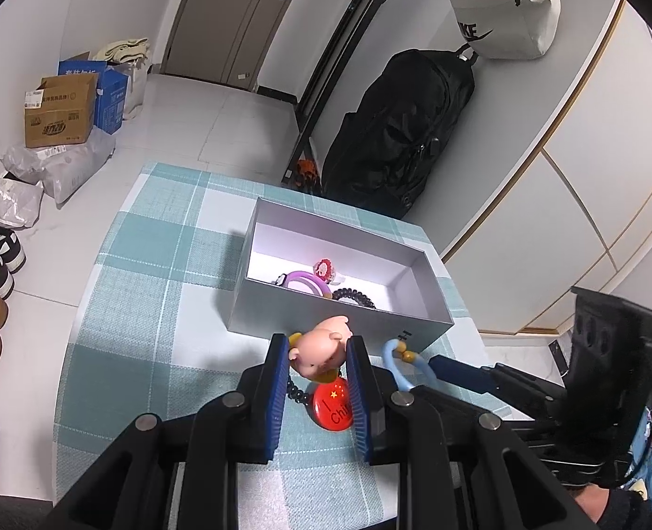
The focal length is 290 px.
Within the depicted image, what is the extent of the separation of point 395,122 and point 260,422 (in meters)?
0.55

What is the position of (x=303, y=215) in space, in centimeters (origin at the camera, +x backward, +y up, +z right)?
(-25.5, 4.4, -2.0)

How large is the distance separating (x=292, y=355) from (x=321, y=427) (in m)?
0.11

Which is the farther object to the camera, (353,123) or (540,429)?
(353,123)

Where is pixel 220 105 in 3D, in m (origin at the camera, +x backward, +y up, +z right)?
(-1.615, 1.057, -0.682)

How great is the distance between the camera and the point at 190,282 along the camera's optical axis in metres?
0.22

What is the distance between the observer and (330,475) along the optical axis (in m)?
0.16

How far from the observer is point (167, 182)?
0.951 feet

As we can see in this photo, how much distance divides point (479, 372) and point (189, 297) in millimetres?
234

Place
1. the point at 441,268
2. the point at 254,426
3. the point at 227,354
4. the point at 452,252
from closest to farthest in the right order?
1. the point at 254,426
2. the point at 227,354
3. the point at 441,268
4. the point at 452,252

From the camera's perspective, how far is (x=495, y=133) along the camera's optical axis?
43.8cm

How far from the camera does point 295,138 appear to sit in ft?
5.47

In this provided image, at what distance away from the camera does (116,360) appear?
148mm

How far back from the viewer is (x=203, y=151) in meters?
1.16

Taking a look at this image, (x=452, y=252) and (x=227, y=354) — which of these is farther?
(x=452, y=252)

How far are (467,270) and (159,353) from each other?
24.62 inches

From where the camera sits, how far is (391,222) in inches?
17.81

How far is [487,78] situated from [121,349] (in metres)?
0.72

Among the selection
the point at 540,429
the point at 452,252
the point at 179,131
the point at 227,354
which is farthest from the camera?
the point at 179,131

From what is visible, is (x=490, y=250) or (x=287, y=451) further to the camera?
(x=490, y=250)

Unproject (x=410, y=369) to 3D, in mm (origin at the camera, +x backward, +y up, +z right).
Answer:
(-260, -100, 82)

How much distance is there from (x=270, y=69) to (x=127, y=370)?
249.3cm

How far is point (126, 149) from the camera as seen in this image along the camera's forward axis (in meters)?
0.94
